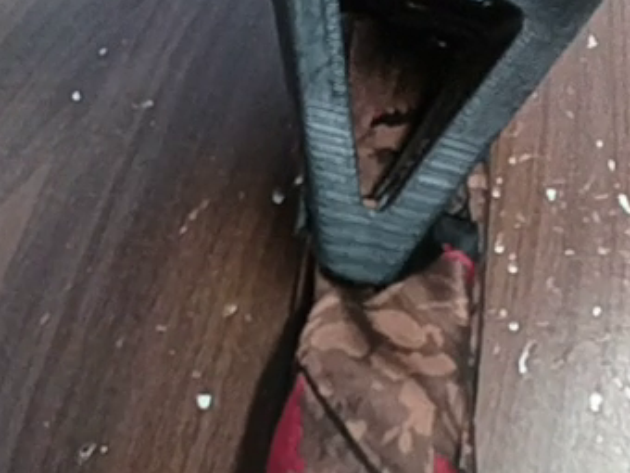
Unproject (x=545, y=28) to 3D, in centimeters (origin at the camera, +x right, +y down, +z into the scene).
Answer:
(4.4, -4.1, 11.1)

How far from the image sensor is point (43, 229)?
0.15 meters

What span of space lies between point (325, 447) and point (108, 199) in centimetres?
9.4

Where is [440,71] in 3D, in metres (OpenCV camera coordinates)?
(0.032, -0.043, 0.156)

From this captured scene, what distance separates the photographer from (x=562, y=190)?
155mm

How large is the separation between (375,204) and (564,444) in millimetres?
64

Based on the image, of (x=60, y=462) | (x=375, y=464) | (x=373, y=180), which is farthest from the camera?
(x=373, y=180)

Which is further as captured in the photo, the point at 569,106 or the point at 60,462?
the point at 569,106

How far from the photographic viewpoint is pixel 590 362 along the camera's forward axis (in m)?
0.13

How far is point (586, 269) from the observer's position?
141mm

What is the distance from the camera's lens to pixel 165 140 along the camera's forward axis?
0.557 feet

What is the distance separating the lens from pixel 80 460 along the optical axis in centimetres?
12.0

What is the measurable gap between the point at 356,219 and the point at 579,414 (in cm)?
6.3

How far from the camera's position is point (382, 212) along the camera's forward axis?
0.12m

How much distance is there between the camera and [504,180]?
15.7 cm

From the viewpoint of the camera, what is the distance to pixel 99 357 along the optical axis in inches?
5.25

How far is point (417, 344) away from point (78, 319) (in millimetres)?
79

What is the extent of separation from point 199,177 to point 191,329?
0.04 metres

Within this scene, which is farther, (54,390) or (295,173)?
(295,173)

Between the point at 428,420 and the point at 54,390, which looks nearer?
the point at 428,420

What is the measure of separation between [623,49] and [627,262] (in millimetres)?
88

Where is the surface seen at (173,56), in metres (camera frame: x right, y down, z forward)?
(-0.044, -0.058, 0.190)

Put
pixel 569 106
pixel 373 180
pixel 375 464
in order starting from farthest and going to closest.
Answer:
1. pixel 569 106
2. pixel 373 180
3. pixel 375 464
